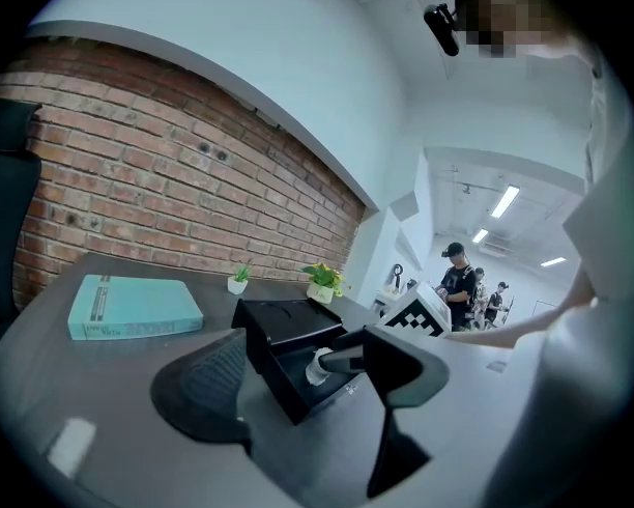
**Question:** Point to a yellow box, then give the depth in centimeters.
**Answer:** Not in the image.

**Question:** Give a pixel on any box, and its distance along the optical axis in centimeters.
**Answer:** (283, 384), 18.6 centimeters

